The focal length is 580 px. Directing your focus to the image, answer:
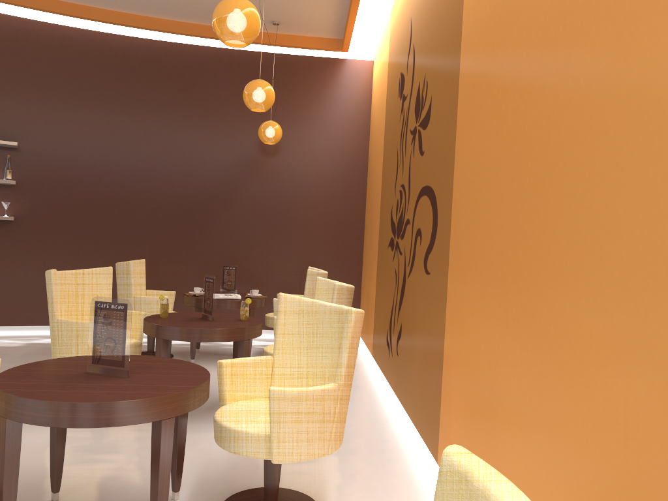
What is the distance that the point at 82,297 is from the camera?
15.0 feet

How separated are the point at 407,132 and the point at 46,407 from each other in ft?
11.7

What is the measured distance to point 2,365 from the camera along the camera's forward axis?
5393 mm

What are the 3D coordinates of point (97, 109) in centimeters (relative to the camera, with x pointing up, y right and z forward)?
(176, -297, 726)

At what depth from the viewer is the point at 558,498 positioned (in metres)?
1.75

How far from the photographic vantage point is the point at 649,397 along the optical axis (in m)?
1.33

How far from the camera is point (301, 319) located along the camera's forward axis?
312 centimetres

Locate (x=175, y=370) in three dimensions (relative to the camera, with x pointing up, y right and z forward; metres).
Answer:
(-0.55, -0.73, 2.65)

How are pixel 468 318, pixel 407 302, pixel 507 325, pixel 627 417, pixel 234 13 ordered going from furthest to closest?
1. pixel 407 302
2. pixel 234 13
3. pixel 468 318
4. pixel 507 325
5. pixel 627 417

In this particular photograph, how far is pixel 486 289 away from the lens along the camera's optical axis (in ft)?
8.36

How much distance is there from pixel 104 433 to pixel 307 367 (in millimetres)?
1591

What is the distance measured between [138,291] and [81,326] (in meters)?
2.40

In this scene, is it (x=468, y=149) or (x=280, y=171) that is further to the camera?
(x=280, y=171)

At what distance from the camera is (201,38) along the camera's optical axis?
24.7 ft

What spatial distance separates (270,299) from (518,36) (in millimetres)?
5861

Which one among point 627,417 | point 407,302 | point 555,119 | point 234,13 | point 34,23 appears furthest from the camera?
point 34,23

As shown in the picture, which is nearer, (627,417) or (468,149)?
(627,417)

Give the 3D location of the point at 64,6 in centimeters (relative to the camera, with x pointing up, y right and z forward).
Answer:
(290, -320, 686)

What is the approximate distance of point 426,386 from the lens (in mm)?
3601

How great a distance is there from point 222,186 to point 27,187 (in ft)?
7.61

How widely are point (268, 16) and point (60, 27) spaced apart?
2.56 meters

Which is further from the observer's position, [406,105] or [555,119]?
[406,105]

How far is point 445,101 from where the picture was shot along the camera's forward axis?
352 cm
